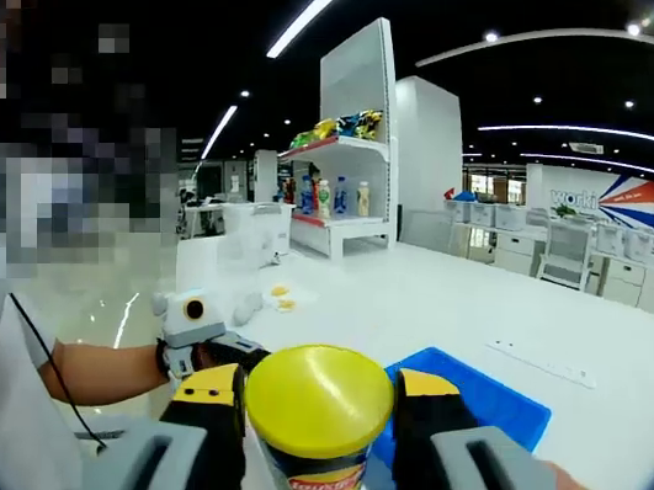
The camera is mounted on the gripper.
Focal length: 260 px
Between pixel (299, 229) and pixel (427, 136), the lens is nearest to pixel (299, 229).
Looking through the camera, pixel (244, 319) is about 0.56 m away.
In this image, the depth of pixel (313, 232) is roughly 1.23 m.
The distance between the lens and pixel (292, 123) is 4.91 m.
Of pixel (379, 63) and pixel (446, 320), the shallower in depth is pixel (446, 320).
